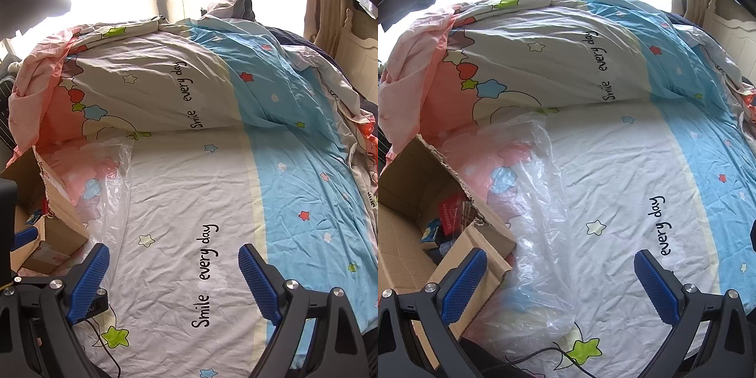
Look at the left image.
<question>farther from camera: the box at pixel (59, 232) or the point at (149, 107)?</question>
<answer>It's the point at (149, 107).</answer>
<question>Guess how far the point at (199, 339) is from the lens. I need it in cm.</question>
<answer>26 centimetres.</answer>
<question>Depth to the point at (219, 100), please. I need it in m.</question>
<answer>About 0.42 metres.</answer>
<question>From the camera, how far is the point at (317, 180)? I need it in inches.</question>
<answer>Approximately 16 inches.</answer>
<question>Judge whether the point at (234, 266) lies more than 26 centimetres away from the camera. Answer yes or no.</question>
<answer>Yes.</answer>
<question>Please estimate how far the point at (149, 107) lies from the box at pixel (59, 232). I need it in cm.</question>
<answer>I'd say 36 centimetres.</answer>
